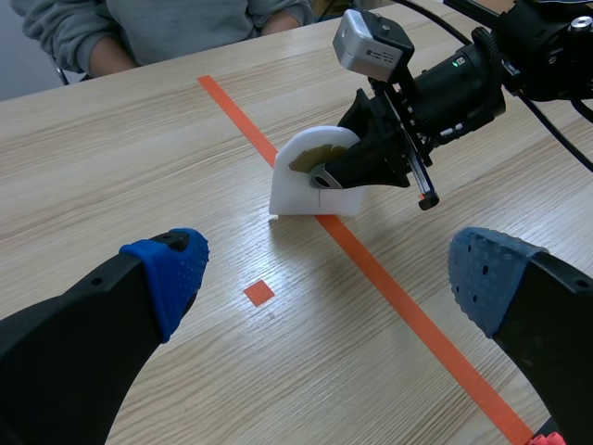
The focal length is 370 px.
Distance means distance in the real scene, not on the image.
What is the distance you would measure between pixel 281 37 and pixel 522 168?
1.360 feet

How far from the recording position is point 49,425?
65mm

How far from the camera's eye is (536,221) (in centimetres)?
39.8

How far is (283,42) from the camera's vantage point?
0.58 meters

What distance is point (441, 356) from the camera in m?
0.30

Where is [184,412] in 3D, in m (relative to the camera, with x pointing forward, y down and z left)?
(0.262, 0.132, 0.083)

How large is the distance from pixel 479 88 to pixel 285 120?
26.4 cm

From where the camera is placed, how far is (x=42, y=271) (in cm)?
31.9

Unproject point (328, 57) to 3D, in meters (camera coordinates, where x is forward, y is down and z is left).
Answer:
(0.567, -0.269, -0.045)

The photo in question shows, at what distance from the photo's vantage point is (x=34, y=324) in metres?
0.06

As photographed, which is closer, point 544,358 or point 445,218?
point 544,358

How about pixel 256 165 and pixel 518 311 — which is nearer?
pixel 518 311

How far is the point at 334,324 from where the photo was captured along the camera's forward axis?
0.31m

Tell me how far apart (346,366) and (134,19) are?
626 millimetres

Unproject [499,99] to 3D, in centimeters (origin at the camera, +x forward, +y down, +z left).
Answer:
(24.9, -9.0, -13.8)

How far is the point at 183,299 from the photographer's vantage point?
108 millimetres

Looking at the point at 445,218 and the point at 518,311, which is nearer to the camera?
the point at 518,311

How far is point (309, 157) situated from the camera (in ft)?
1.03

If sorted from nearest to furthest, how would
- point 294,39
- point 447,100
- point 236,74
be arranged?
point 447,100 → point 236,74 → point 294,39

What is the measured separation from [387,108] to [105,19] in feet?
1.89

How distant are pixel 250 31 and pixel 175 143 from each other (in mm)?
377

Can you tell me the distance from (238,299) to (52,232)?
19.3 centimetres

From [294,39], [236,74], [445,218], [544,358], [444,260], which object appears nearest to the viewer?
[544,358]
